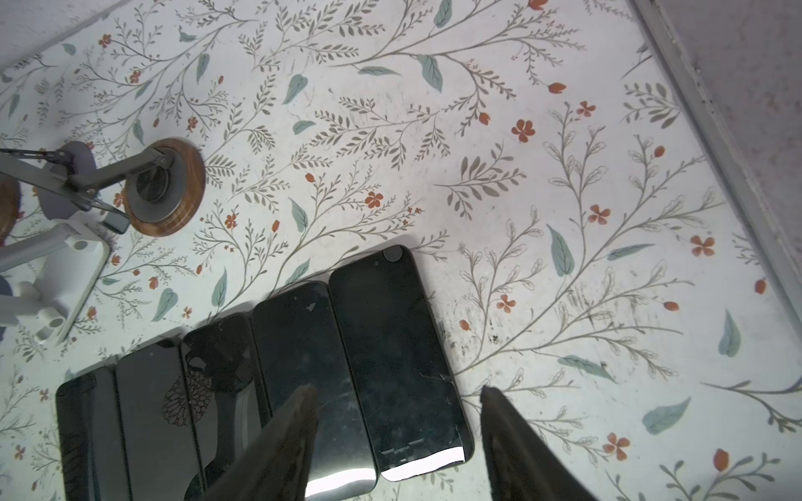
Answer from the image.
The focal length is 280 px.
How far is the phone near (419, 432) from the fingertips along the camera's axes (x right, y down, z forward)? Express x, y, z in inches as the signed offset from the fingertips to it.
(0.6, 2.8, 3.9)
How would the fingertips need to move, in inches along the camera axes x right, y down, z forward, to reach the wooden disc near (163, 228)? Give x, y, z.
(-8.8, -2.5, 6.8)
